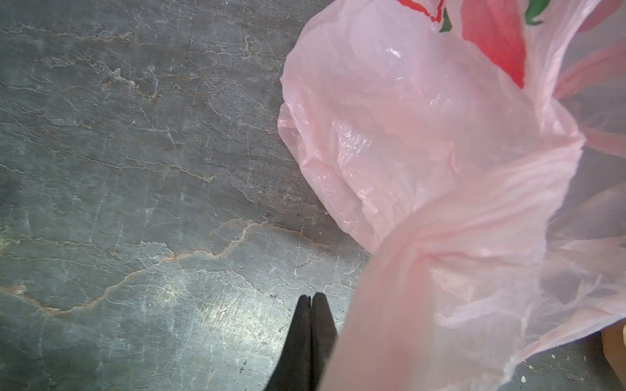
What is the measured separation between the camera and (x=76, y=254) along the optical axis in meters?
0.17

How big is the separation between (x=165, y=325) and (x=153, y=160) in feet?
0.41

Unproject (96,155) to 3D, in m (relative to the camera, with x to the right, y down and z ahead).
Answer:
(-0.173, -0.024, 0.175)

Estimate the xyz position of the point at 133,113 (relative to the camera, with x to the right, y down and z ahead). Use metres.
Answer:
(-0.151, -0.059, 0.185)

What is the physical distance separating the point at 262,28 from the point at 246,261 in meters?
0.21

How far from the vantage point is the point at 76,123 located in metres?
0.17

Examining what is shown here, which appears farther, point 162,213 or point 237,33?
point 237,33

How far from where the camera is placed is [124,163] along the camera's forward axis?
7.06 inches

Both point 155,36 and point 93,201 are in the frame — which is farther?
point 155,36

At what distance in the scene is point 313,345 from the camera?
2.84 inches

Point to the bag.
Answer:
[440,237]

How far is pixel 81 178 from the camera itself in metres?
0.17

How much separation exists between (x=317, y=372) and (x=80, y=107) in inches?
9.69

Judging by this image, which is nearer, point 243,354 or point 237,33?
point 243,354

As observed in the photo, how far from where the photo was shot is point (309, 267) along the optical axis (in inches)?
8.15

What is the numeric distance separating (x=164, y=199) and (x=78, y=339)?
0.11m

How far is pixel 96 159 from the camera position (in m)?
0.17

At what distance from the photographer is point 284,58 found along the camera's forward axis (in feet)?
0.72
